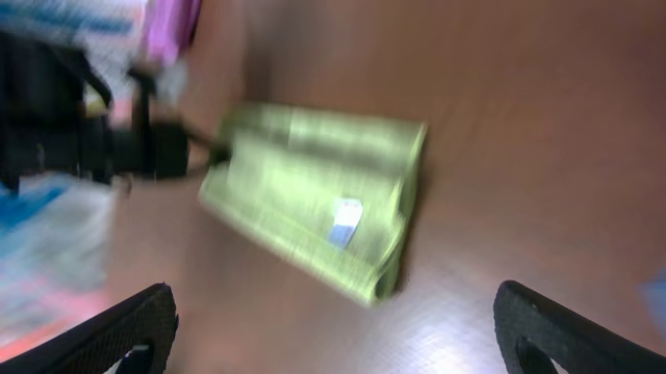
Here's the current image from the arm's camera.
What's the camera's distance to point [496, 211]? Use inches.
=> 7 inches
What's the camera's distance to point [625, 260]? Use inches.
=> 5 inches
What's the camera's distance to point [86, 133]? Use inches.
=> 12 inches
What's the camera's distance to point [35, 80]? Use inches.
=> 10 inches
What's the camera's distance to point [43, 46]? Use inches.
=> 10 inches
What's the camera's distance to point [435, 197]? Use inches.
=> 8 inches
